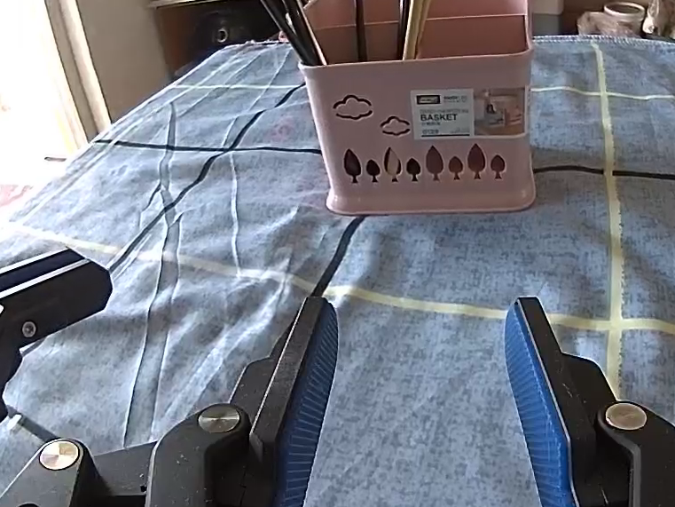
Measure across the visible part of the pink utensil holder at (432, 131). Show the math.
Real size ~ 13.9 cm
Edge pixels: (308, 97), (527, 93)
Size in pixels = sqrt((527 - 308)**2 + (97 - 93)**2) = 219 px
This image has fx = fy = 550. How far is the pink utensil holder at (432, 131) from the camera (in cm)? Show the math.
Distance = focal length * real size / size in pixels = 550 * 13.9 / 219 = 34.9 cm
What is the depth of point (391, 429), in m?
0.229
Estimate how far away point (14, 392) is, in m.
0.243
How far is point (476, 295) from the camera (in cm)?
29.8
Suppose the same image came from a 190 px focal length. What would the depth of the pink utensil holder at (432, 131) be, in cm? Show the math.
Distance = focal length * real size / size in pixels = 190 * 13.9 / 219 = 12.1 cm
